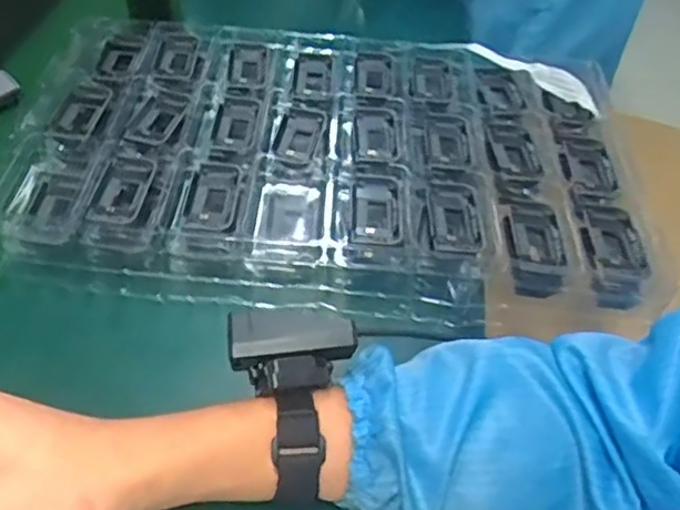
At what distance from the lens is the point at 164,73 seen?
607 mm

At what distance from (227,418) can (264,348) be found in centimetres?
4.1

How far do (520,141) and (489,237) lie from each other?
0.427ft

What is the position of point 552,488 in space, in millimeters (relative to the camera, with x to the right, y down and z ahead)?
(111, 122, 363)

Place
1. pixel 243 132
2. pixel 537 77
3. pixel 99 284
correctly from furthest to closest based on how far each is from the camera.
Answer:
pixel 537 77 > pixel 243 132 > pixel 99 284

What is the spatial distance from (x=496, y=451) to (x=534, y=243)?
8.58 inches

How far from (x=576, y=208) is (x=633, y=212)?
0.04m

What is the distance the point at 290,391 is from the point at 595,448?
15.8 cm

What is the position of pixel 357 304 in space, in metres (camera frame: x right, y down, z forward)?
(0.012, 0.035, 0.486)

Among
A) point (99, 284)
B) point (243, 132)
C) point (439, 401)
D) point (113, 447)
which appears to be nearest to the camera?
point (113, 447)

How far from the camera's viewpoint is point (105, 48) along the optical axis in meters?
0.64

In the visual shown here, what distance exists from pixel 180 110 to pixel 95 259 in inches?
6.55

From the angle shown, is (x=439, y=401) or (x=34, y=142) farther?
(x=34, y=142)

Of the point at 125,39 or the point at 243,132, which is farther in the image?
the point at 125,39

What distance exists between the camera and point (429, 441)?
1.146 feet

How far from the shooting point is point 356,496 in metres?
0.36

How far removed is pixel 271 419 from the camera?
13.73 inches

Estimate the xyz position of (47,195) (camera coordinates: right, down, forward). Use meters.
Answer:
(-0.227, -0.046, 0.517)

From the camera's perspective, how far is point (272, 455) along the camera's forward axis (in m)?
0.34

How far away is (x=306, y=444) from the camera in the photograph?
0.35 meters

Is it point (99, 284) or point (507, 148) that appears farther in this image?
point (507, 148)

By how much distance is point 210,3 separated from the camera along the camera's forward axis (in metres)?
1.17

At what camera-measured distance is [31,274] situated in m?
0.48
